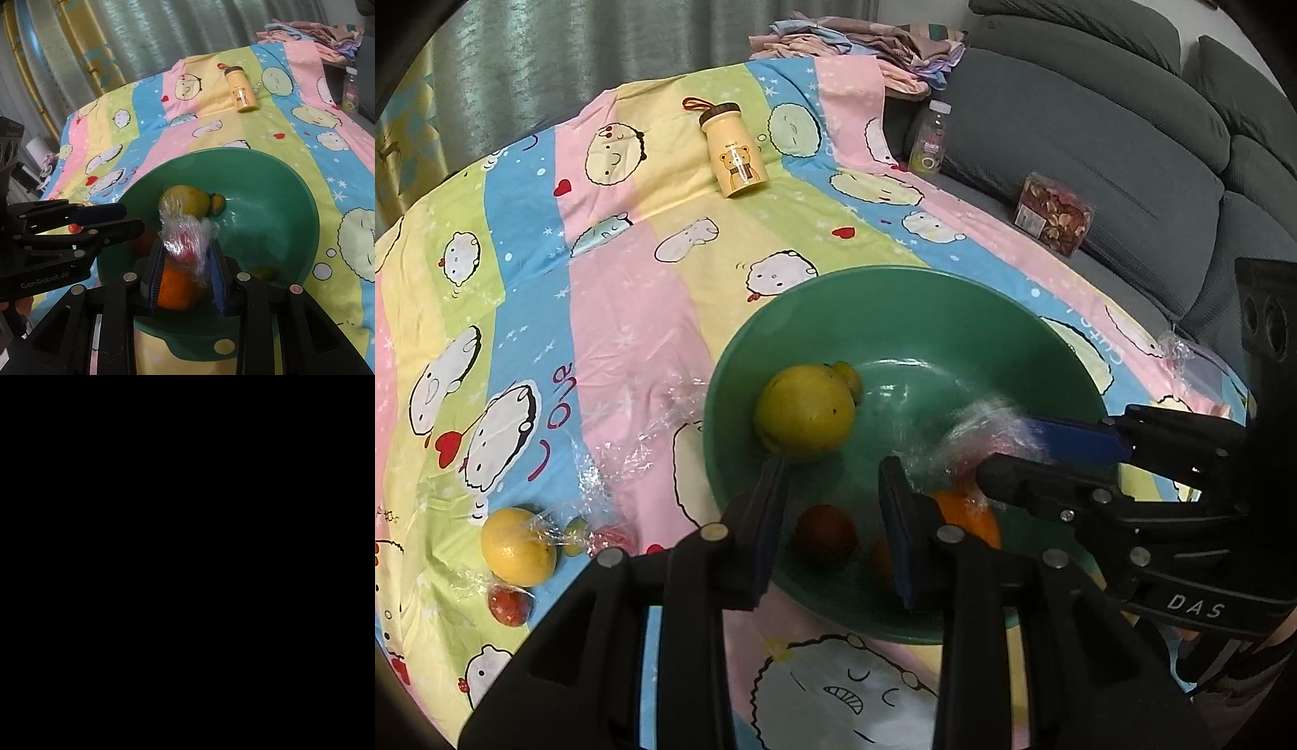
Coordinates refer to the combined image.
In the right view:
Tell me the distance from the viewpoint to the green bowl at (951,322). Answer in a sentence. Answer: It's roughly 229 mm from the lens.
Does the big yellow-green fruit at (804,413) measure less than 83 mm from side to side? Answer: Yes.
